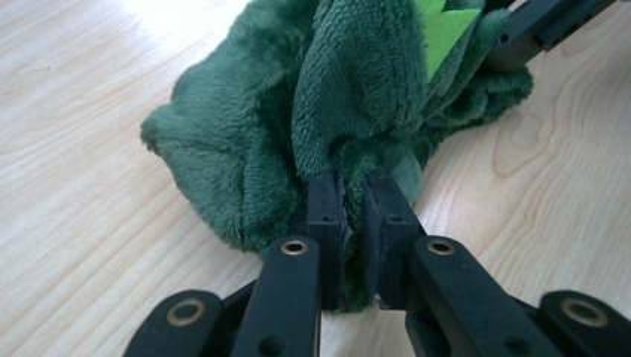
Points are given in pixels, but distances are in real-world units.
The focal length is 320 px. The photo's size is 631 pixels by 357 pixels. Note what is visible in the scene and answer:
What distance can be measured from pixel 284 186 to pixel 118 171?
120 millimetres

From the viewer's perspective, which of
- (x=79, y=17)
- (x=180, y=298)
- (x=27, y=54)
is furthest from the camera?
(x=79, y=17)

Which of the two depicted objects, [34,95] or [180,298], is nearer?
[180,298]

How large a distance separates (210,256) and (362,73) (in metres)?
0.102

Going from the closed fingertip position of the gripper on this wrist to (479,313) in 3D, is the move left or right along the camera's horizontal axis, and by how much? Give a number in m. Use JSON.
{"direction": "right", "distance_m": 0.017}

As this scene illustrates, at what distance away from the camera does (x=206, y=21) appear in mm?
237

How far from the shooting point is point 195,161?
0.382 ft

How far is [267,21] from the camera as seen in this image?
0.123m

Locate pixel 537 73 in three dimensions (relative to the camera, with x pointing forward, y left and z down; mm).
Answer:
(178, -123, -58)

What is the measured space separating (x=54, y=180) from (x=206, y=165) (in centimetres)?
11.7

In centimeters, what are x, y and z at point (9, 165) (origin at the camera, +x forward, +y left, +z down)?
(18.2, 17.3, -0.7)

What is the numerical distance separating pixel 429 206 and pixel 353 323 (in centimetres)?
6.0

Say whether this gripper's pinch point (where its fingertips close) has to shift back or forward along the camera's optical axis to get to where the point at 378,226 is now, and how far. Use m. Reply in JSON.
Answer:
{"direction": "back", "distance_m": 0.037}

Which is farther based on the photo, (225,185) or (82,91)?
(82,91)

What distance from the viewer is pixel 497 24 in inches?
4.60

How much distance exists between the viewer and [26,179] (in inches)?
6.91

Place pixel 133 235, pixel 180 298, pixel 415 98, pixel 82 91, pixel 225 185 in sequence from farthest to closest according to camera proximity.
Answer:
pixel 82 91
pixel 133 235
pixel 225 185
pixel 415 98
pixel 180 298

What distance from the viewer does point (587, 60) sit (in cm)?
17.9

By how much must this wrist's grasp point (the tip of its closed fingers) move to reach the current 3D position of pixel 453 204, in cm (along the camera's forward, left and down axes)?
(3.0, -5.2, 0.4)

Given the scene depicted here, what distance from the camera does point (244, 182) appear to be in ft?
0.368

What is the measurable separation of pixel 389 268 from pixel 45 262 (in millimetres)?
161

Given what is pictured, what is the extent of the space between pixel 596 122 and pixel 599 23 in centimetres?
8.2

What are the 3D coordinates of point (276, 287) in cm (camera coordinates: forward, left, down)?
(5.9, 0.7, 2.0)

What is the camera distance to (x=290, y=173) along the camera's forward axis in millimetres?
103

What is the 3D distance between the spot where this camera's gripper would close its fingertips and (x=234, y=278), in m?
0.061

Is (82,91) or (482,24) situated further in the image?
(82,91)

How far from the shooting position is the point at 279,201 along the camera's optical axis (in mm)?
100
